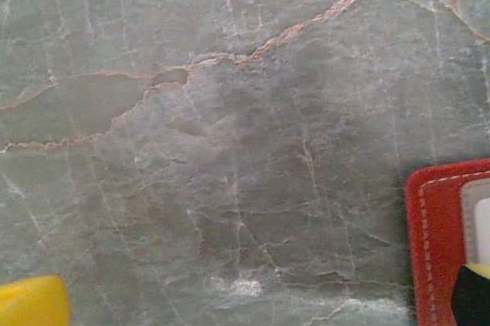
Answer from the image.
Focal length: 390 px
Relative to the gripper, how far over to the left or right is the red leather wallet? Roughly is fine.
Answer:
Should be 0.05 m to the right.
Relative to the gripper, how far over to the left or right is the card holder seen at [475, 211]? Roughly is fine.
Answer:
Should be 0.06 m to the right.
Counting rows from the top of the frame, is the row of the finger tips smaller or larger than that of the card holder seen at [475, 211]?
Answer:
The row number is larger for the finger tips.
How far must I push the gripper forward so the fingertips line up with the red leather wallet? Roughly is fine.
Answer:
The red leather wallet: 0.02 m.
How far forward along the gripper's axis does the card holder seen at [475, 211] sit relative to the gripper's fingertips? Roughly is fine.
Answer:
Approximately 0.02 m.
